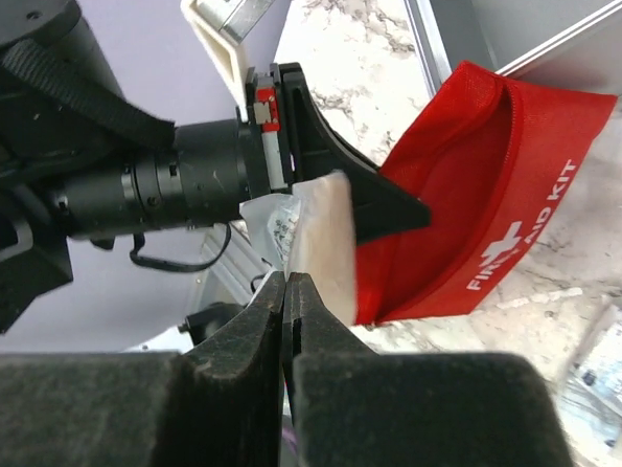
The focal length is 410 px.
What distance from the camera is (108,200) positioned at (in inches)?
7.82

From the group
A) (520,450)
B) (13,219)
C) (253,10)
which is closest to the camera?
(520,450)

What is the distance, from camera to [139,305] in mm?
688

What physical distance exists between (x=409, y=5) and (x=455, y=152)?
4.16 inches

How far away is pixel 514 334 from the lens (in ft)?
1.05

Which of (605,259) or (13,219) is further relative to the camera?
(605,259)

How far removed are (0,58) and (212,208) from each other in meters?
0.10

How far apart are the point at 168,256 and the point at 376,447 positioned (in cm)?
69.7

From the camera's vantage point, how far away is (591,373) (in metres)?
0.27

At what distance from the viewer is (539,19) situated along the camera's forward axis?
30.8 cm

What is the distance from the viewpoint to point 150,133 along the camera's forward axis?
0.617 feet

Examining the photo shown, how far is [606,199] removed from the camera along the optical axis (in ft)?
0.91

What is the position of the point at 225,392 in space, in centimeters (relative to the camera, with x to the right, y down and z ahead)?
(-0.9, 1.7, 4.4)

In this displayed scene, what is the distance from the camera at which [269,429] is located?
6.3cm

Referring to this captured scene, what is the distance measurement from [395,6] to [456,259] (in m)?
0.30

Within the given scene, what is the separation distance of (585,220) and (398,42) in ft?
0.81

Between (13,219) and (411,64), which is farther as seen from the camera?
(411,64)

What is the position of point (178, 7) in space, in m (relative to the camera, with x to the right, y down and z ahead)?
(-0.166, -0.281, 0.505)

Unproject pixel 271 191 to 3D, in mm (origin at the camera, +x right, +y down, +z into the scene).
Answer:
(-19, -20, 199)

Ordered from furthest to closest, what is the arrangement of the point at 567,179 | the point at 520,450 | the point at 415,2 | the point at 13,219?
the point at 415,2 → the point at 567,179 → the point at 13,219 → the point at 520,450

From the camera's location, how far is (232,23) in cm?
16.4

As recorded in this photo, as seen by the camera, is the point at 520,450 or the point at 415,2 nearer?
the point at 520,450

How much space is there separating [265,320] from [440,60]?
0.22 meters
